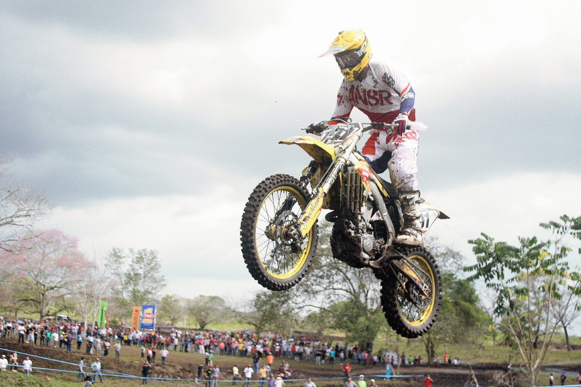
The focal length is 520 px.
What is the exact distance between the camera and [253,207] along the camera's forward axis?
5953 millimetres

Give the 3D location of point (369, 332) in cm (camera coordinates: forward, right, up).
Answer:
(3655, 553, -975)

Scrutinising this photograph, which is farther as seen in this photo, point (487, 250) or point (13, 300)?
point (13, 300)

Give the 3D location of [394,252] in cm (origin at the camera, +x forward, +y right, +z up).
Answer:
(764, 153, -87)

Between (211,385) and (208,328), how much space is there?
3493 centimetres

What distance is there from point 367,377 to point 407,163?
26.8m

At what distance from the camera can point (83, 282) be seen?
43.8 metres

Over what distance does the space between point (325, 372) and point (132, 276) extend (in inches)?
1089

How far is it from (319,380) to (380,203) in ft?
81.6

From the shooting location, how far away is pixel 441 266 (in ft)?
114

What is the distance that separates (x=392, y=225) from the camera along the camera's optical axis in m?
7.84

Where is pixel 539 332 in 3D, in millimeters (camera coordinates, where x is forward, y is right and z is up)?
(29779, 14257, -7970)

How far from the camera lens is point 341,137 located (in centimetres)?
720

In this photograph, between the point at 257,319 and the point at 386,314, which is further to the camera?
the point at 257,319

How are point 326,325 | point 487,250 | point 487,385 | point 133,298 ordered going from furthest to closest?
point 133,298
point 326,325
point 487,385
point 487,250

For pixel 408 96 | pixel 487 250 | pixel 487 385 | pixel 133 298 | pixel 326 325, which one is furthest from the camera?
pixel 133 298

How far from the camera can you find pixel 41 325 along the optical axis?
109ft

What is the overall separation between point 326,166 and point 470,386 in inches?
1043

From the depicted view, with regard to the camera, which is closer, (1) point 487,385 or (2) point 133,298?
(1) point 487,385

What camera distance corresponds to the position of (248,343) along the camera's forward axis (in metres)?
36.2

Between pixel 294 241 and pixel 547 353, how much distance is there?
47120 mm

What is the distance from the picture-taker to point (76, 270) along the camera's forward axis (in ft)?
141

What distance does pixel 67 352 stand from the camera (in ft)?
96.4
